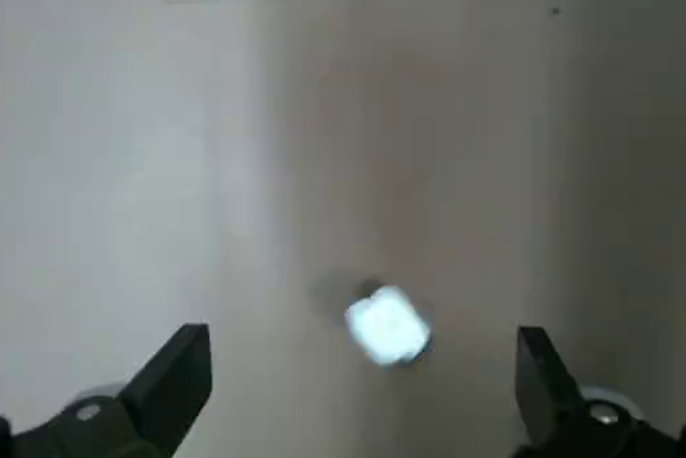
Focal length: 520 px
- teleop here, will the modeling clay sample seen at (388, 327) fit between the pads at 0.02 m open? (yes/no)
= no
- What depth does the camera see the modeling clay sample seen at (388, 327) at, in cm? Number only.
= 29.6
